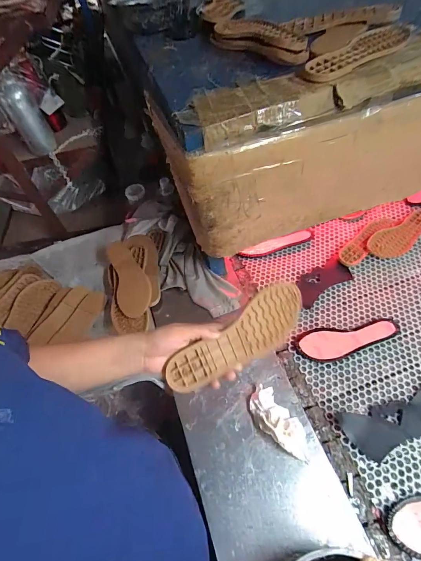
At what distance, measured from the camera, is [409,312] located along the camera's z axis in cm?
70.9

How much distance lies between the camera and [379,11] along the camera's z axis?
0.61m

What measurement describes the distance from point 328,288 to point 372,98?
1.380ft

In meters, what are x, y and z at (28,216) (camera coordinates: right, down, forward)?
(-0.728, -0.256, 1.201)

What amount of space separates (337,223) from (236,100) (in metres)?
0.53

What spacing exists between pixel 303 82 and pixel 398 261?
1.709 ft

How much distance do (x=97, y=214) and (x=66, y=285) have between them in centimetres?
55.7

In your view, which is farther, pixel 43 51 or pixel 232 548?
pixel 43 51

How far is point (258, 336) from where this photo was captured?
45.8cm

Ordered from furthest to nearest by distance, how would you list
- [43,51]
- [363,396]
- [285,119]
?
[43,51]
[363,396]
[285,119]

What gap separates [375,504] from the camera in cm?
50.8

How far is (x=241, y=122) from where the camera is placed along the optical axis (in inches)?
19.41

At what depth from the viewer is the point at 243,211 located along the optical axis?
623 millimetres

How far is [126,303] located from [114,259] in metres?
0.16

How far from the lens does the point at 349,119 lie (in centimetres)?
52.1

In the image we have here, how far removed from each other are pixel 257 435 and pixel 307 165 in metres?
0.53

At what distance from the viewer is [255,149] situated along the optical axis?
523 mm

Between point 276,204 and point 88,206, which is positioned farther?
point 88,206

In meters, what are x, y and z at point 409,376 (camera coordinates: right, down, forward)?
(0.420, 0.203, 0.624)

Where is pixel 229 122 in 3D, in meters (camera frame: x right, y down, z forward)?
(0.031, -0.259, 0.489)

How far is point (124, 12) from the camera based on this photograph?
74.3 cm

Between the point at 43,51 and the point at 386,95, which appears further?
the point at 43,51

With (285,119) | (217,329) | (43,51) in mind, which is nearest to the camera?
(217,329)
